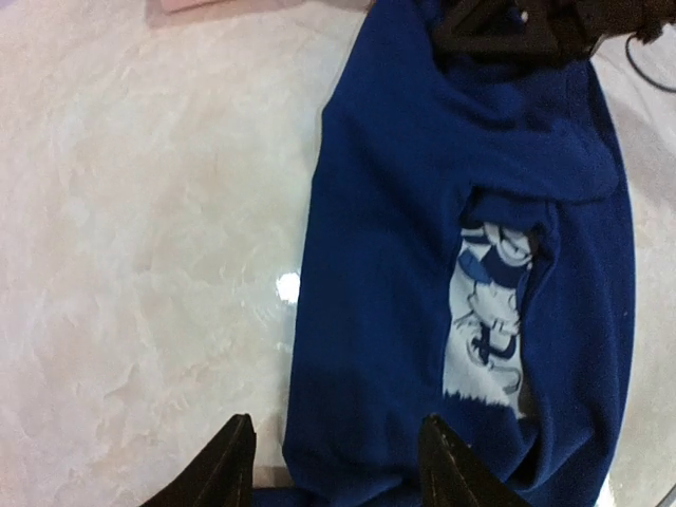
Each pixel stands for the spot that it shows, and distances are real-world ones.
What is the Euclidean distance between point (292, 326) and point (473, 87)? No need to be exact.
7 inches

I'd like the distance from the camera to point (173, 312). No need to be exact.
7 inches

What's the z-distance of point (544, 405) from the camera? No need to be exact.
6 inches

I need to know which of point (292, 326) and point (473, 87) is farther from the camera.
point (473, 87)

